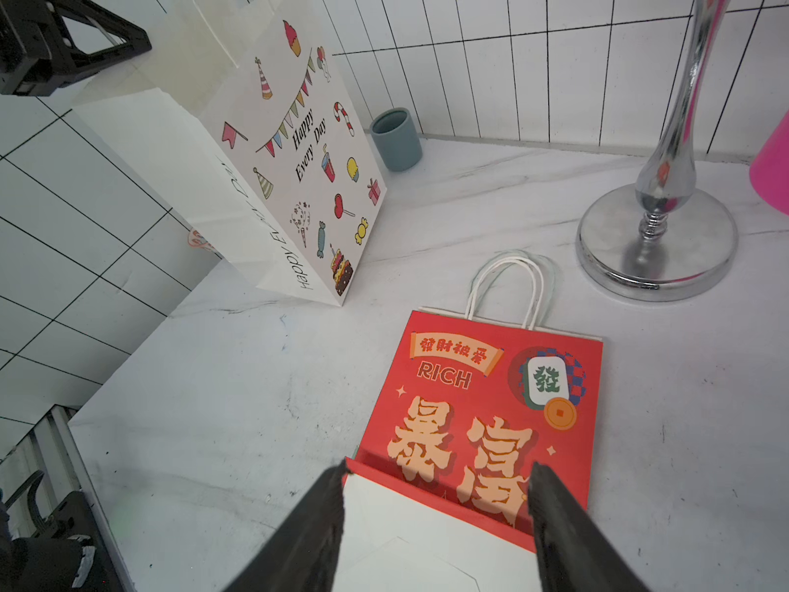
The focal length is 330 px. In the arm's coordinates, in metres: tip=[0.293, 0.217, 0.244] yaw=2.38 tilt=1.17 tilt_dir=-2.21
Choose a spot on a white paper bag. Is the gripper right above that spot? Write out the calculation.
White paper bag: at (227, 116)
Spot straight below the gripper: (515, 549)
Gap right in the picture: about -0.172 m
Gap up in the picture: about 0.259 m
Picture right, in the arm's axes = (cos(yaw), sin(yaw)) = (cos(2.38), sin(2.38)) = (-0.724, 0.690)
Picture up, in the arm's axes = (-sin(yaw), cos(yaw)) = (-0.690, -0.724)
Move = gap right * picture right + gap up * picture up = -0.172 * (-0.724, 0.690) + 0.259 * (-0.690, -0.724) = (-0.054, -0.306) m
New position = tip + move = (0.293, 0.217) + (-0.054, -0.306) = (0.239, -0.089) m
Length of the move = sqrt((-0.054)^2 + (-0.306)^2) = 0.311 m
Lined up (within 0.02 m)? 0.311 >= 0.02, so no
